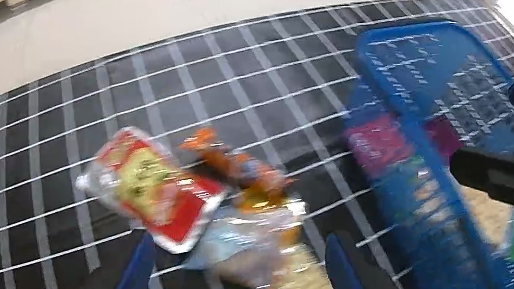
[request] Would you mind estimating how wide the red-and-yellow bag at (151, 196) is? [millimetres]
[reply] 79 millimetres
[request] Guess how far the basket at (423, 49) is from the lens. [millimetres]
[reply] 308 millimetres
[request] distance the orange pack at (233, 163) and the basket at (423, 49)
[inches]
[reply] 9.3 inches
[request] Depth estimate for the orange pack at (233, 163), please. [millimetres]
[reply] 313 millimetres
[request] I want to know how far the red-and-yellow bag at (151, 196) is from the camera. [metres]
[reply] 0.302 metres
